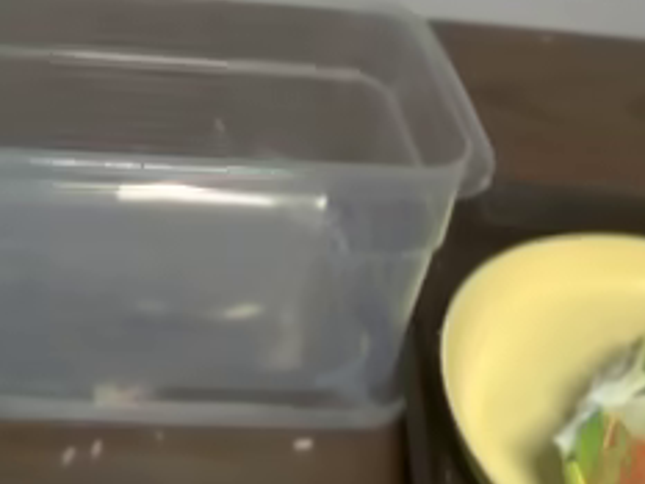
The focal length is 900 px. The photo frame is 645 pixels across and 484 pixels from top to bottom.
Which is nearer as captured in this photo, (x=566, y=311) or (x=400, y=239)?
(x=400, y=239)

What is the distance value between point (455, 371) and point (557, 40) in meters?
0.36

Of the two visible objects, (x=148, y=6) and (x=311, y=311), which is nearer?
(x=311, y=311)

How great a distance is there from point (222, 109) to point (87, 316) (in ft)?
0.42

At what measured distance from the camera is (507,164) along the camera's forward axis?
472mm

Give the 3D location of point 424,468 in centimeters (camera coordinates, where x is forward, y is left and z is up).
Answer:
(30.4, -3.2, -7.3)

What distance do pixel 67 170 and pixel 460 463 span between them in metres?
0.16

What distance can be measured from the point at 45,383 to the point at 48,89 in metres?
0.13

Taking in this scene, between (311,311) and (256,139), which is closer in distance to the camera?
(311,311)

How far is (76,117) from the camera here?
377mm

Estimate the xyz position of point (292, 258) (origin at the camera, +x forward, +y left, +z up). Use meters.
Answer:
(0.277, 0.010, -0.005)

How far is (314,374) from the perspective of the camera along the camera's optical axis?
31.6 cm

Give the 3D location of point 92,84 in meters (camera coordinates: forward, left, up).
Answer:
(0.366, 0.097, 0.066)

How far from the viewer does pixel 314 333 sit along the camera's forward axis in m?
0.30

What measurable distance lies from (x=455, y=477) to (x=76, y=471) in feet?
0.40

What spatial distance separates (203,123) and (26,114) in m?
0.08

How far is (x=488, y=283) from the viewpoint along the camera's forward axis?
0.36m

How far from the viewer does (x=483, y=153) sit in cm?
26.9

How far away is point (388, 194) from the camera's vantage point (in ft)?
0.85

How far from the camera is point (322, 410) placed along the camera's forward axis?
1.026 feet

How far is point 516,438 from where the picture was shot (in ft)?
1.05

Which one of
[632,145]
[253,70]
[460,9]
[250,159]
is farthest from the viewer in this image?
[460,9]

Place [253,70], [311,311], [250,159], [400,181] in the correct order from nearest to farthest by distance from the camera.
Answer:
[400,181] < [311,311] < [253,70] < [250,159]
